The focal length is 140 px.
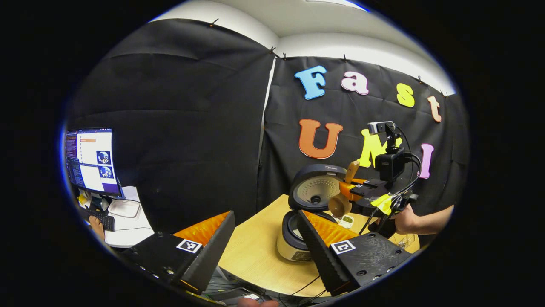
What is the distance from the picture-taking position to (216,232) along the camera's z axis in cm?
9.0

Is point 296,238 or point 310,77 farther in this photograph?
point 310,77

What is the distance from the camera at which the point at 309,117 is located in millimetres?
929

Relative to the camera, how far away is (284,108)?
3.229ft

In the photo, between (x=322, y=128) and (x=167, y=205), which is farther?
(x=322, y=128)

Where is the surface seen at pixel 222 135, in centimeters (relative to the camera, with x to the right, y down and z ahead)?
(-29.5, -13.5, 78.9)

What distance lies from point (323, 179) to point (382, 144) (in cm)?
68.0

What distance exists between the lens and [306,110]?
3.072 feet

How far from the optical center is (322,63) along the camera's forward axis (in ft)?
2.70

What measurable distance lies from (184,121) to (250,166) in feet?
1.97

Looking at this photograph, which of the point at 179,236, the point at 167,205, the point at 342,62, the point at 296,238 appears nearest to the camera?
the point at 179,236

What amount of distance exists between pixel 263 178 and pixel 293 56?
49.77 inches

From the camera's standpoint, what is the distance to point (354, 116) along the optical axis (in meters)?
0.79

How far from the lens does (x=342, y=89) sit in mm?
810

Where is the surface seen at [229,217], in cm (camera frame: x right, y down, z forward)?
(-4.4, 7.5, 12.6)

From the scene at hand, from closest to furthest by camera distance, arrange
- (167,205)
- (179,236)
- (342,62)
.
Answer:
(179,236) < (167,205) < (342,62)

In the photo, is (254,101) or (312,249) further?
(254,101)

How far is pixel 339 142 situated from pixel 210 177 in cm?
88.5

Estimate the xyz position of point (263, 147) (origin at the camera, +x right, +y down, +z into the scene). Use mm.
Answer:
(-57, -63, 1064)

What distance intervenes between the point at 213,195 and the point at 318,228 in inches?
33.90

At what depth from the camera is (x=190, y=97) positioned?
56.9cm

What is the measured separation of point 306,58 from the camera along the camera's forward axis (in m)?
0.86

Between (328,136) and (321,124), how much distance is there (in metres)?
0.10
